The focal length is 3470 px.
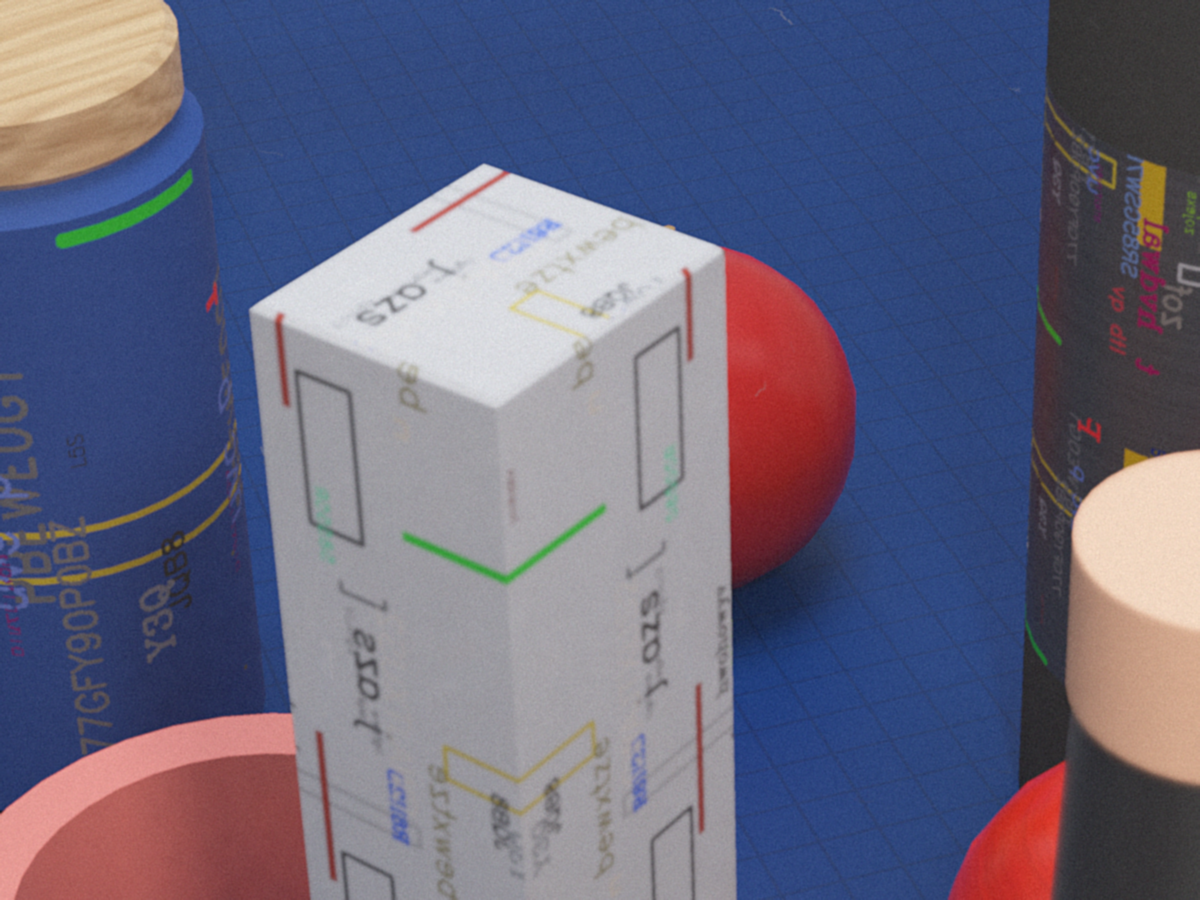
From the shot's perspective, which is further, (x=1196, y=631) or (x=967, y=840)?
(x=967, y=840)

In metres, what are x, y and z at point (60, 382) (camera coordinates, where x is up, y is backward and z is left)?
(0.012, -0.598, 0.093)

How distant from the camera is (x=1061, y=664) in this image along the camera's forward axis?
2.015 ft

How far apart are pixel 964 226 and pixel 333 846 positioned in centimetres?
41.7

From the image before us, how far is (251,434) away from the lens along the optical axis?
0.769m

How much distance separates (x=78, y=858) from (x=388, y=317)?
20.8 centimetres

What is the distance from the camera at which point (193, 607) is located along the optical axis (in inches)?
25.07

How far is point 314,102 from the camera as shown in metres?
0.902

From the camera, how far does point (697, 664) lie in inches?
17.50

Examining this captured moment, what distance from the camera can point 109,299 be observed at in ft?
1.948

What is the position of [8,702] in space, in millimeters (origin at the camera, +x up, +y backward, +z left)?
(-46, -635, 108)

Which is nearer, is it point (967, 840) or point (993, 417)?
point (967, 840)

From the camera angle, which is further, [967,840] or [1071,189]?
[967,840]

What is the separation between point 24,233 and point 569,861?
19.4 cm

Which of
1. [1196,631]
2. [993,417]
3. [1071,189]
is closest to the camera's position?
[1196,631]

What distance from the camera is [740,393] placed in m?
0.670

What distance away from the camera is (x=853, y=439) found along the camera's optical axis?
0.697 m

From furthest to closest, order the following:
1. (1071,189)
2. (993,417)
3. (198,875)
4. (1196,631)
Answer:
(993,417) > (198,875) > (1071,189) > (1196,631)

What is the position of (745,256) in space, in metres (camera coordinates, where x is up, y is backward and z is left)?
(0.039, -0.701, -0.029)

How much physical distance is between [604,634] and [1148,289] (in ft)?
0.550

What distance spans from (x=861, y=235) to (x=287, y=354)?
1.435 ft

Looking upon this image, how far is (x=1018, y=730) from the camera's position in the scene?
67.0 centimetres

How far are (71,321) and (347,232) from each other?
0.836 ft
